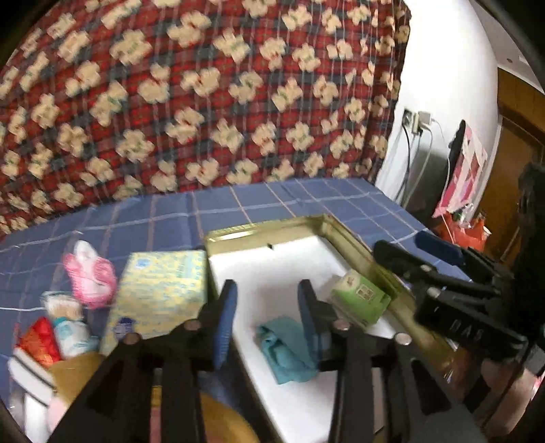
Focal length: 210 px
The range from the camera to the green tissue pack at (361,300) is 21 cm.
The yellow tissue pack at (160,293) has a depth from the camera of 17 cm.
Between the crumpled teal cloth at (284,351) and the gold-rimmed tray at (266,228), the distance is 17 cm.
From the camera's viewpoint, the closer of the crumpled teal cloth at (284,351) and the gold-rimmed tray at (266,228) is the crumpled teal cloth.
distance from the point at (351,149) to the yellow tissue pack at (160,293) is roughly 61 cm
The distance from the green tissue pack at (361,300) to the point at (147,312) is 22 cm.
